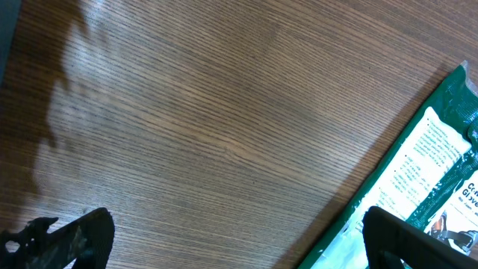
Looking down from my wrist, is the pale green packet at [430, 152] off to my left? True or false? false
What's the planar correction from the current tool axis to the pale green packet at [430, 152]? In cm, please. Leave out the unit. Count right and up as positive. [16.0, -2.9]
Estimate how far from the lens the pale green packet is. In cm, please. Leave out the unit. 20.1
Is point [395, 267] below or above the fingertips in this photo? below
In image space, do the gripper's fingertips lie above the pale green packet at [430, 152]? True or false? false
